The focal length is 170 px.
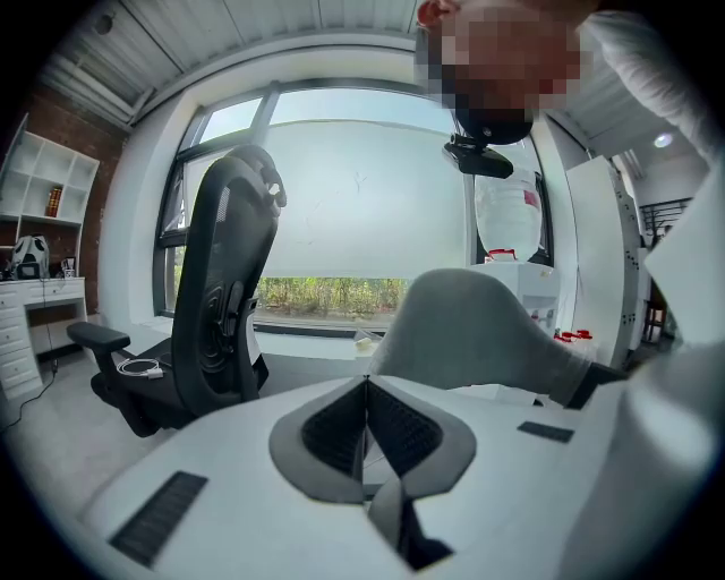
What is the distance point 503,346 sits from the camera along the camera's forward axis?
0.985 ft

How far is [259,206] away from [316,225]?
0.656 meters

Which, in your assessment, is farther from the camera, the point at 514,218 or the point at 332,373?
the point at 332,373

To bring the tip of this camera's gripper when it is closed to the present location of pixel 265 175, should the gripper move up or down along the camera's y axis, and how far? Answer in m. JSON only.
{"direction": "up", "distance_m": 0.410}

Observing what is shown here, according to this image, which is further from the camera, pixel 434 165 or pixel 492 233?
pixel 434 165

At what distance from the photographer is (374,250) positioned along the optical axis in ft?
3.460

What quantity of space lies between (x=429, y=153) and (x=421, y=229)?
604 millimetres

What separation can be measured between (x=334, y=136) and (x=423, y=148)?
0.642 m

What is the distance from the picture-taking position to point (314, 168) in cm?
98.6

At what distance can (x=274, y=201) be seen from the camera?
0.429 metres

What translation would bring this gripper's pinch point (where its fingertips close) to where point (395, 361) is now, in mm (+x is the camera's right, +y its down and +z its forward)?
(47, 63, 156)

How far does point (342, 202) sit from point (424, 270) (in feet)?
2.267

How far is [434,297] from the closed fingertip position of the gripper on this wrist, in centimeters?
26.0

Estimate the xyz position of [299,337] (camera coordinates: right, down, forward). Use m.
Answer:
(-0.388, 0.283, 1.000)

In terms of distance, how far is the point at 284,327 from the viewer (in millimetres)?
1006

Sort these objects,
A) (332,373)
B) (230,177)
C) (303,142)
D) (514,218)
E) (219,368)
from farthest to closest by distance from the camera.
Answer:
(303,142), (332,373), (514,218), (219,368), (230,177)

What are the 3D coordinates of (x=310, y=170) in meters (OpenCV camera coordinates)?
(-0.348, -0.822, 0.987)

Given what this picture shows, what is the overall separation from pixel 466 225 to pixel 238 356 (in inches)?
55.58

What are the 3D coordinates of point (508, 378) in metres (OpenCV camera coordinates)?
(0.333, 0.201, 0.294)

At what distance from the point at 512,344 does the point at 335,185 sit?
119.3cm

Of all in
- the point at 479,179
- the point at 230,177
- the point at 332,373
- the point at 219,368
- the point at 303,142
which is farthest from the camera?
the point at 303,142

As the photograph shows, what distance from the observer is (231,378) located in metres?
0.370

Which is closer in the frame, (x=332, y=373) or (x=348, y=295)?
(x=332, y=373)

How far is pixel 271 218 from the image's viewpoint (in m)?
0.488

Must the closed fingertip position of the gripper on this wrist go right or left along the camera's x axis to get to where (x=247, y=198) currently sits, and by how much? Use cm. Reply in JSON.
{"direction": "left", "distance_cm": 28.6}

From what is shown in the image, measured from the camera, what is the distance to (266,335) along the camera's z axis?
0.949 meters

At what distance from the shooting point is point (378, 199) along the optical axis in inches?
40.23
